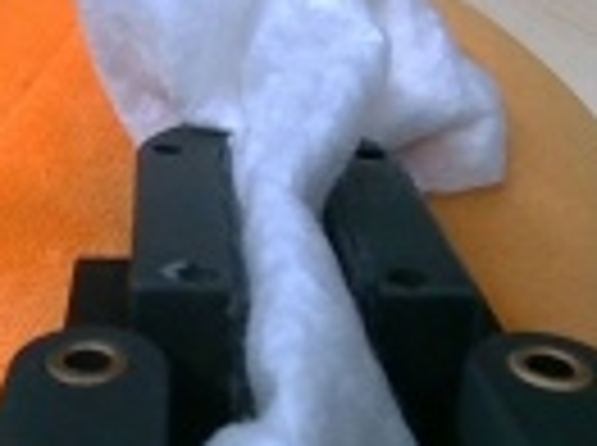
Relative to the camera, is pixel column 170, row 270 nearer than the white wipe seen at column 266, row 34? yes
Need the closer of pixel column 307, row 248 and pixel column 571, row 70 to the camera. Pixel column 307, row 248 is nearer.
Tell me the distance from the viewpoint to pixel column 462, row 357. Give it in centimetres. I'd estimate 8 cm.
is pixel column 52, row 52 nearer to camera compared to pixel column 125, row 266 no
Pixel column 307, row 248 and the white wipe seen at column 266, row 34: distance? Give it in centimetres. Close to 3 cm.
From this vantage point, how far off is pixel column 11, row 316? Give it in centimetres. Roughly 10 cm from the viewpoint.
